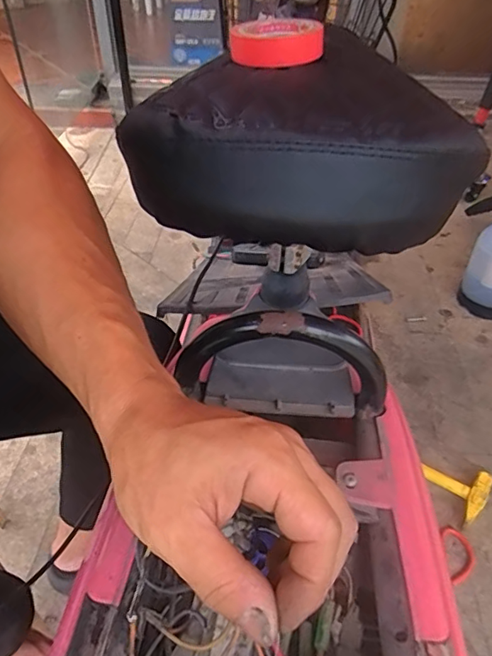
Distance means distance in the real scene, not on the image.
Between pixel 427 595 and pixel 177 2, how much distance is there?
2.02 m

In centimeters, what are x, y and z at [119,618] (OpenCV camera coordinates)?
(-6.1, 13.9, 24.3)

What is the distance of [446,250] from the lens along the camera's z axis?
1487 mm

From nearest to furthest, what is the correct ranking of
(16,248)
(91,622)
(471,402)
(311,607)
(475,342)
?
(311,607) < (91,622) < (16,248) < (471,402) < (475,342)

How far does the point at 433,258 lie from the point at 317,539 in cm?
139.5

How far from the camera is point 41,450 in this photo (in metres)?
0.95

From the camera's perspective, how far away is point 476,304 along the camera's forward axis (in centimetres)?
128.1

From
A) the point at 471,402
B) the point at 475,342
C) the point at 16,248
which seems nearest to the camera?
the point at 16,248

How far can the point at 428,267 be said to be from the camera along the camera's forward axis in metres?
1.43

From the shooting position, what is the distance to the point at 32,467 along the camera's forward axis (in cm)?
93.0

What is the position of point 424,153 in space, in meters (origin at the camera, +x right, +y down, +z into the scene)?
(0.086, -0.084, 0.246)

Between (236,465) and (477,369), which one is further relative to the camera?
(477,369)

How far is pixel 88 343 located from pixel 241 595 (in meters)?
0.14

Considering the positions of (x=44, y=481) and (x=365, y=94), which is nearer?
(x=365, y=94)

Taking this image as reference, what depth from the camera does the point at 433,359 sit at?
1164mm

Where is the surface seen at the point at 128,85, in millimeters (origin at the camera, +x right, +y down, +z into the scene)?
(-453, -929, 1957)

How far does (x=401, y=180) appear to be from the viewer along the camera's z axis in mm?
248

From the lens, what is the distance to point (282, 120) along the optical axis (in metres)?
0.25

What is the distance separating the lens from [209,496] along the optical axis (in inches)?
8.24

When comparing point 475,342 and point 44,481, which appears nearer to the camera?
point 44,481

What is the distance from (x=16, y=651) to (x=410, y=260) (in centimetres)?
131.4

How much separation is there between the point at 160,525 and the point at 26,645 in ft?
1.00

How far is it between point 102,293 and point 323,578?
0.571 feet
